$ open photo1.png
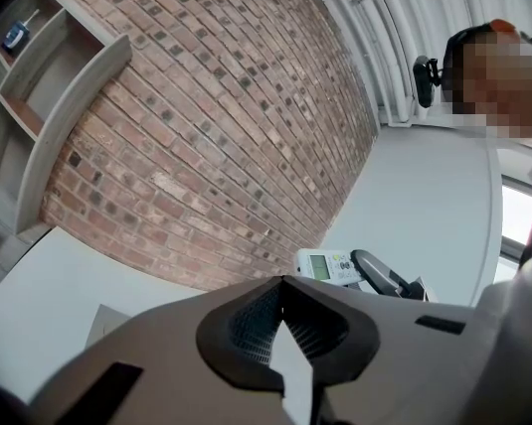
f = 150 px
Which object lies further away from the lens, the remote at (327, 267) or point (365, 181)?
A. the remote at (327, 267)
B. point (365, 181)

B

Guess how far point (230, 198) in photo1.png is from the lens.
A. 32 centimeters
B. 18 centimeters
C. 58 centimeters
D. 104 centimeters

C

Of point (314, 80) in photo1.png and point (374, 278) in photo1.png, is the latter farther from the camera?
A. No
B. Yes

A

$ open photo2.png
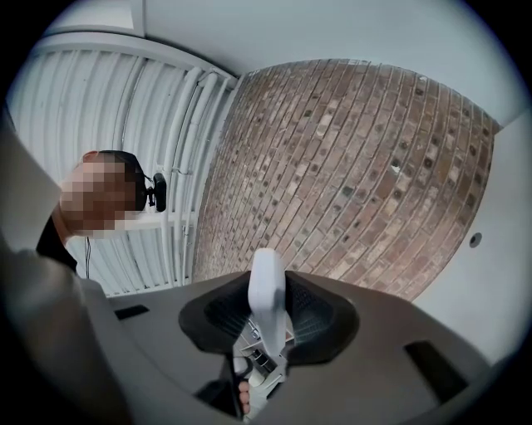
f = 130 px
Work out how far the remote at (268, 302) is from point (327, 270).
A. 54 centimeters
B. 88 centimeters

A

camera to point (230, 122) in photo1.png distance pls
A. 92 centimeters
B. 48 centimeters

B

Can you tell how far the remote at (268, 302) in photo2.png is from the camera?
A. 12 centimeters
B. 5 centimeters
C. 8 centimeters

C

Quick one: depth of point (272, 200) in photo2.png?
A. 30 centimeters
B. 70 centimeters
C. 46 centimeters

B

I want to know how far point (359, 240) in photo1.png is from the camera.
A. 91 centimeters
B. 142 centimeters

A

